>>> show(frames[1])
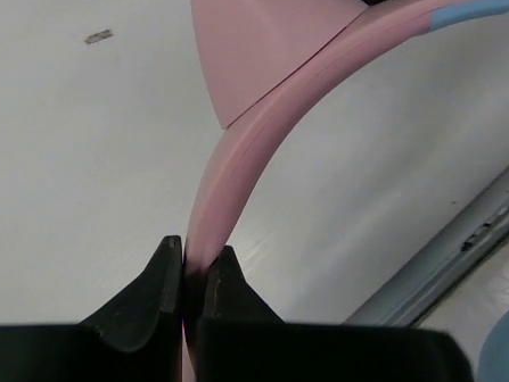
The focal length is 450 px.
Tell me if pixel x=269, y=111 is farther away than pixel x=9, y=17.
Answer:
No
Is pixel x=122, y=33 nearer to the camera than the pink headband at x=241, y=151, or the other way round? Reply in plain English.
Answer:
Looking at the pink headband at x=241, y=151 and pixel x=122, y=33, what sits nearer the lens is the pink headband at x=241, y=151.
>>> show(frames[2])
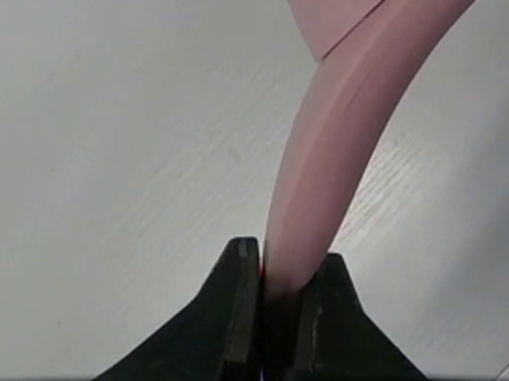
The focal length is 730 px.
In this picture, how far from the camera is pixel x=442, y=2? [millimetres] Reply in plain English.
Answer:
The depth at pixel x=442, y=2 is 109 mm.
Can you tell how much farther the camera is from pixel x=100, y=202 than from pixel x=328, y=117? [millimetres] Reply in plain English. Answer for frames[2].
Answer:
Taking pixel x=328, y=117 as the reference, pixel x=100, y=202 is farther away by 312 mm.
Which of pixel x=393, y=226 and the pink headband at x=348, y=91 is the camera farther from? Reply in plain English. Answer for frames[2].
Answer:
Between pixel x=393, y=226 and the pink headband at x=348, y=91, the object deeper in the scene is pixel x=393, y=226.
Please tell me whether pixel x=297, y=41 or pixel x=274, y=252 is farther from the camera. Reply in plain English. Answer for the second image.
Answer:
Between pixel x=297, y=41 and pixel x=274, y=252, the one lying at greater depth is pixel x=297, y=41.
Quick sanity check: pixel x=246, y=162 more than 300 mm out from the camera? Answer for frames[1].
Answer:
No
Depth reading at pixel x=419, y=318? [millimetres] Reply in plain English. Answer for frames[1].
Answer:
Pixel x=419, y=318 lies at roughly 402 mm from the camera.
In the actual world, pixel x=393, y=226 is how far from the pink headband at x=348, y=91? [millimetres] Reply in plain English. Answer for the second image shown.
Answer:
Measured in 3D, the distance from pixel x=393, y=226 to the pink headband at x=348, y=91 is 274 mm.
